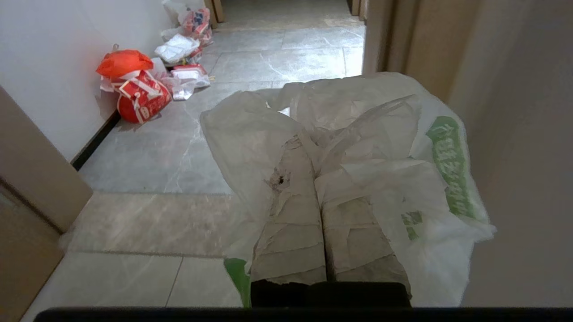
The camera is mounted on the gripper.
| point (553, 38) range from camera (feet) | 1.0 |
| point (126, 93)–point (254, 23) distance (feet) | 4.5 |
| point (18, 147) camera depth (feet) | 2.7 |
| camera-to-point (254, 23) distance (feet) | 7.6 |
